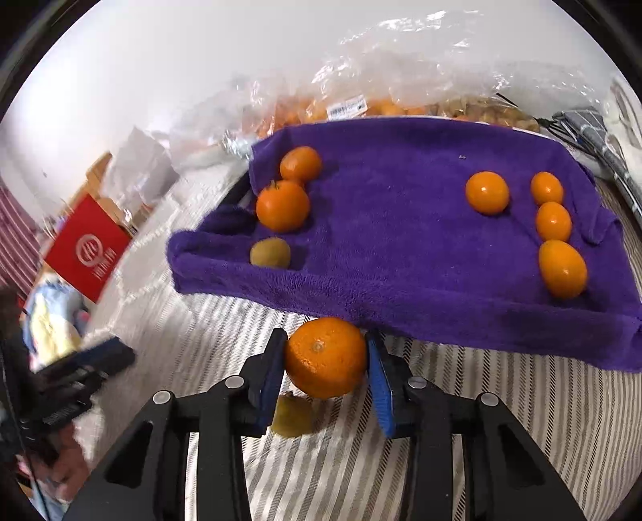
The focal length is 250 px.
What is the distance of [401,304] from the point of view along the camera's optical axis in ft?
0.349

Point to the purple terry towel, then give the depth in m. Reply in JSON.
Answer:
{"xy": [401, 225], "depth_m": 0.169}

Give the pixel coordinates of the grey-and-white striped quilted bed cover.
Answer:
(561, 407)

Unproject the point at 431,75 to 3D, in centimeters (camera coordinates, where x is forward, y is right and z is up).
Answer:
(22.2, 13.8, 25.7)

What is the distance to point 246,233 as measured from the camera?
19.5cm

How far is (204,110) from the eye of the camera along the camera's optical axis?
301mm

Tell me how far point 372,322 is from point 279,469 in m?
0.097

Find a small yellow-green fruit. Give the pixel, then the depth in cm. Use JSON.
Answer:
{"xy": [292, 419], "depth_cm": 10.0}

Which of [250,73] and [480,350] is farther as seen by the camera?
[250,73]

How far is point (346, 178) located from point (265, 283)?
13.5cm

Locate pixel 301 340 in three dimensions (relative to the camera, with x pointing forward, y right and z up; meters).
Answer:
(0.105, -0.010, -0.030)

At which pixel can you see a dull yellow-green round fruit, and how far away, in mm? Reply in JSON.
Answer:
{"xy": [270, 253], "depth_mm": 156}

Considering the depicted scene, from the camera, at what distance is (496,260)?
0.432 feet

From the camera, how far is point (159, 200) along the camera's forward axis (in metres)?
0.456

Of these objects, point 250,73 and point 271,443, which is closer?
point 271,443

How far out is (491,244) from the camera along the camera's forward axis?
0.139m

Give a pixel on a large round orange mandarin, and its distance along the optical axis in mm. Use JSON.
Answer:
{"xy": [326, 357], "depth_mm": 99}

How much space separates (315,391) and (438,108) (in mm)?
326

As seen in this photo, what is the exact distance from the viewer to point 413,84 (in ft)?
0.777

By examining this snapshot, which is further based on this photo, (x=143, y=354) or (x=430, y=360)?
(x=143, y=354)

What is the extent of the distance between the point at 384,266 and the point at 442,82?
0.271 metres

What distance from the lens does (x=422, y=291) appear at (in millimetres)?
101
